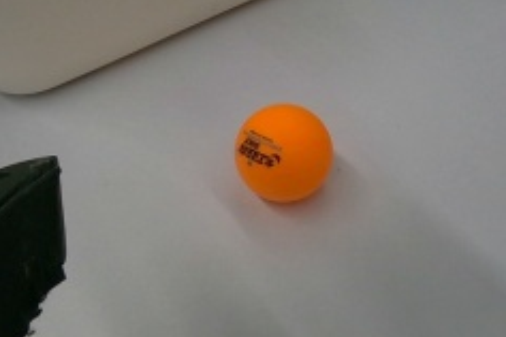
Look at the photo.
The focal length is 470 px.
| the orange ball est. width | 38 millimetres |
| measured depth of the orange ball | 174 millimetres |
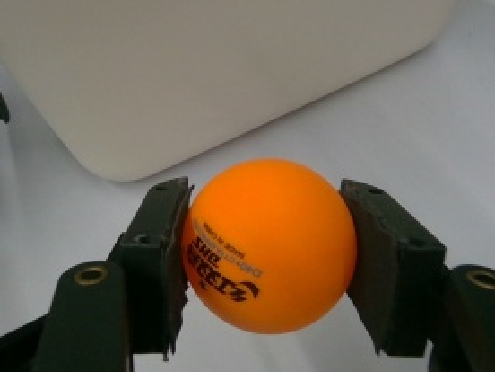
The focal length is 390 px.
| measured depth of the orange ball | 62 millimetres |
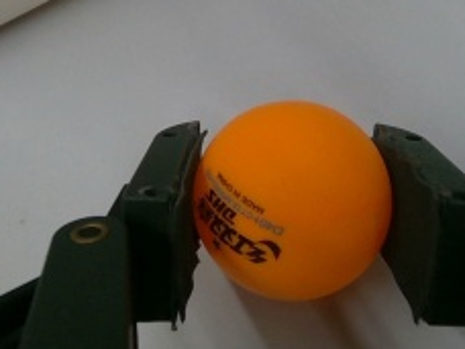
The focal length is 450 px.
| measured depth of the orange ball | 64 millimetres |
